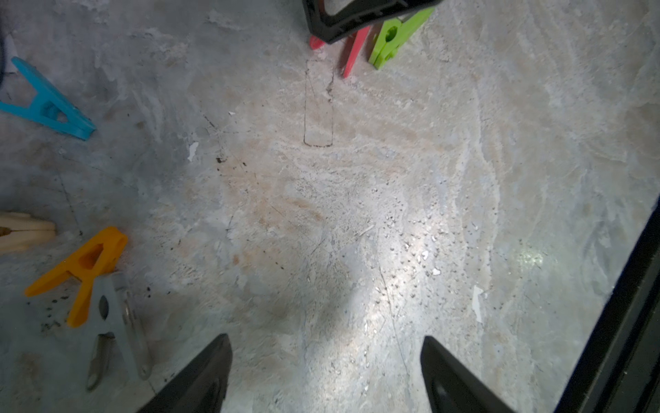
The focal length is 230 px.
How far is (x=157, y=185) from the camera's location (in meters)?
0.136

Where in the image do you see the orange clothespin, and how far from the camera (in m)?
(81, 272), 0.120 m

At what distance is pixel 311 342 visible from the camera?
14.0 cm

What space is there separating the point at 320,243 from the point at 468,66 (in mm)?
157

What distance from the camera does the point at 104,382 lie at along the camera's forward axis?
126 mm

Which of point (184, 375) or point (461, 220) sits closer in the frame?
point (184, 375)

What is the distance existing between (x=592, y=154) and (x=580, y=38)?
8.4 centimetres

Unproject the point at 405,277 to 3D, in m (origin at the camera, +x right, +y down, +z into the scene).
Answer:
(0.052, 0.041, 0.150)

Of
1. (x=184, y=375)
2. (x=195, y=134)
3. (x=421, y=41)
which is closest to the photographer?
(x=184, y=375)

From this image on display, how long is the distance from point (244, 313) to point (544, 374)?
0.203m

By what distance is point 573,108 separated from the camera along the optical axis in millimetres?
172

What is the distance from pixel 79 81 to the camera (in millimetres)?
134

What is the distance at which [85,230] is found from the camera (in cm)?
13.0

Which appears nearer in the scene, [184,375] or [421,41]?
[184,375]

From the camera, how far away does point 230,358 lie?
94 millimetres

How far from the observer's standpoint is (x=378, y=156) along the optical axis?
0.153 metres

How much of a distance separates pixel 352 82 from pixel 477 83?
0.091m

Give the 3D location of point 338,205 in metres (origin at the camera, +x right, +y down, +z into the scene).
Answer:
(0.008, -0.003, 0.148)
